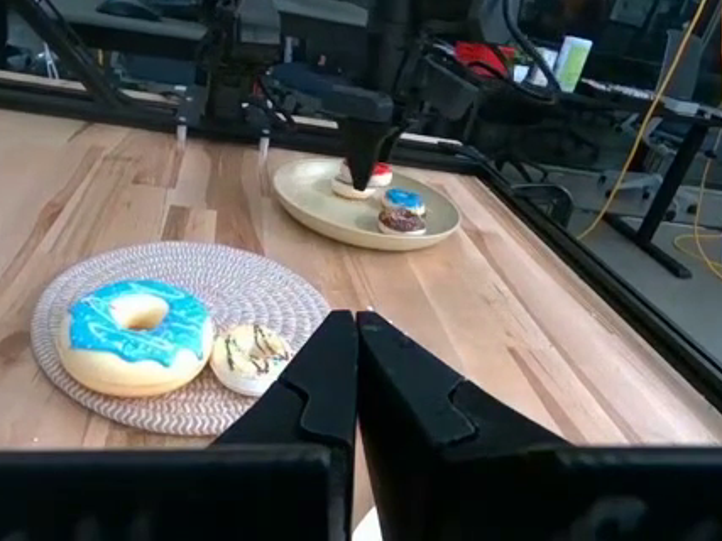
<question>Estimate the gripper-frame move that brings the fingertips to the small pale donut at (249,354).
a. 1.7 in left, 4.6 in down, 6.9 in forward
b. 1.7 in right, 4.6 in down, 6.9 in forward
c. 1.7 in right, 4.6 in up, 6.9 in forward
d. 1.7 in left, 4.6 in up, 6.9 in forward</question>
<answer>a</answer>
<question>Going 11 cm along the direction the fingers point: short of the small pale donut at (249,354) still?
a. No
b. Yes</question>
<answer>b</answer>
